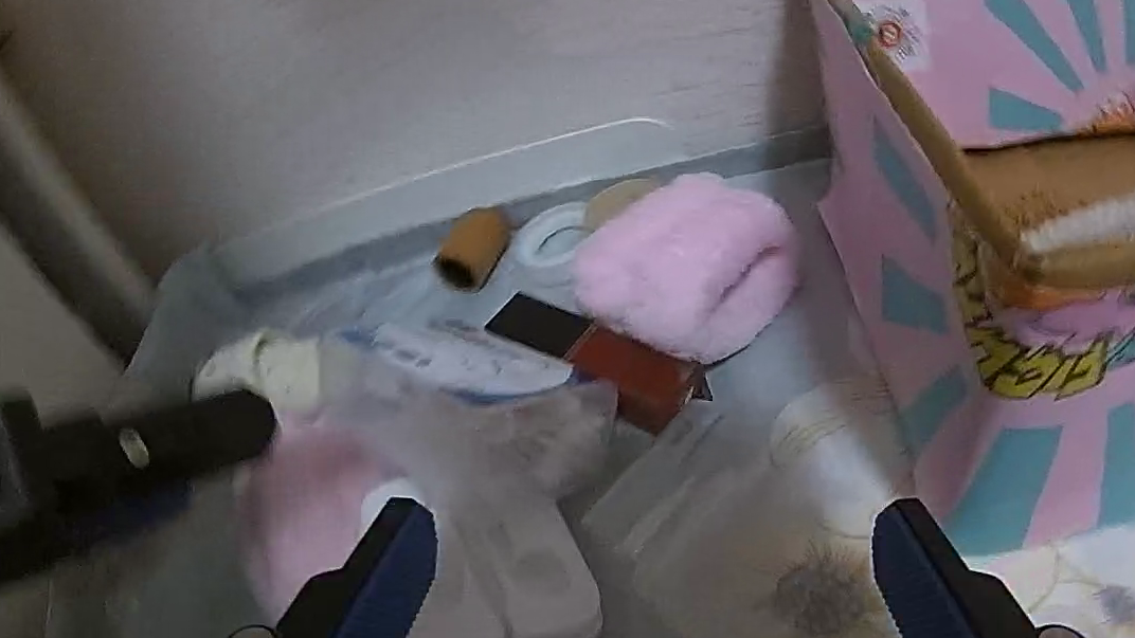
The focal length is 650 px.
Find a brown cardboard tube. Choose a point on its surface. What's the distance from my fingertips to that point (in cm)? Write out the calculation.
Where the fingertips would meet: at (652, 510), depth ≈ 12.9 cm
Brown cardboard tube: at (475, 242), depth ≈ 25.8 cm
Forward = object depth - fingertip depth = 25.8 - 12.9 = 12.9 cm
Right of the fingertips ≈ -7.1 cm
Down from the fingertips ≈ -7.3 cm
Total distance = sqrt(forward^2 + right^2 + down^2) = sqrt(12.9^2 + (-7.1)^2 + (-7.3)^2) = 16.4 cm
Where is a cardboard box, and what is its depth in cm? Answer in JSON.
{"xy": [980, 13], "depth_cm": 18.6}
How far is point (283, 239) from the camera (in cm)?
26.9
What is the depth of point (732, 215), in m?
0.209
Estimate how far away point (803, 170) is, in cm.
25.3
